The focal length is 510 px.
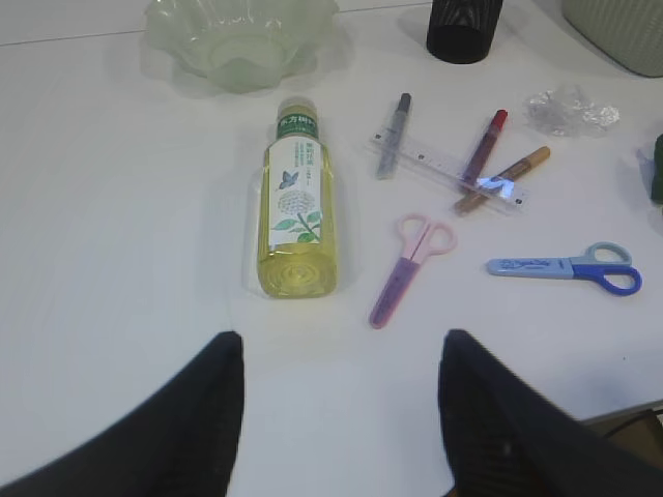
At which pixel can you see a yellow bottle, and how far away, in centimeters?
[295, 212], 38.5 centimeters

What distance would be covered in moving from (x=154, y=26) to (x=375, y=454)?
0.51m

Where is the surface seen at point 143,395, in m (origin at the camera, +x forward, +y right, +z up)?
(0.362, -0.133, -0.115)

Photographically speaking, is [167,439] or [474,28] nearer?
[167,439]

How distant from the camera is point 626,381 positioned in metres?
0.37

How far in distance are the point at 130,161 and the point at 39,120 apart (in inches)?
4.98

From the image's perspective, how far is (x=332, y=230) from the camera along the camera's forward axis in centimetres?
39.6

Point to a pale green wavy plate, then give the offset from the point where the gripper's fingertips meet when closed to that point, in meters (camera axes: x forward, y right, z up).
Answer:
[239,40], offset (0.512, -0.116, 0.271)

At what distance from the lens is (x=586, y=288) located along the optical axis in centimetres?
41.9

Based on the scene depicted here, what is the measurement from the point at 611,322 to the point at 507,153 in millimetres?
197

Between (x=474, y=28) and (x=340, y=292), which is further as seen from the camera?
(x=474, y=28)

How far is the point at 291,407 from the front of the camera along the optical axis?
1.168 feet

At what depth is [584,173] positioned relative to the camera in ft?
1.65

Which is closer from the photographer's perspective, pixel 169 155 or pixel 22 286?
pixel 22 286

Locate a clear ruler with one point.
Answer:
(452, 173)

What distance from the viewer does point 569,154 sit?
52.0 cm

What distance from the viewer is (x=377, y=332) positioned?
392mm

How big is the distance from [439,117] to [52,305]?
41.4cm

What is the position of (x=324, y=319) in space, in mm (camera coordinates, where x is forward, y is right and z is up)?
(399, -5, -69)

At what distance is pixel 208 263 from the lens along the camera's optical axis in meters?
0.43
